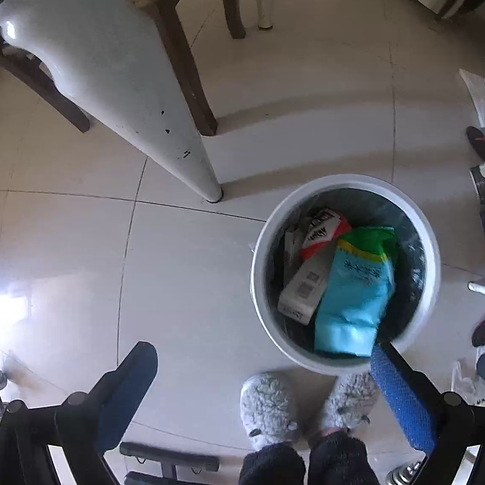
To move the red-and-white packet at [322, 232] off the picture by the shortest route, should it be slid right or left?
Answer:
Right
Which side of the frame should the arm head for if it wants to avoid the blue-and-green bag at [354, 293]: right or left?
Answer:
Left
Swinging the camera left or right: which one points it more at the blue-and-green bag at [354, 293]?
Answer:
Right
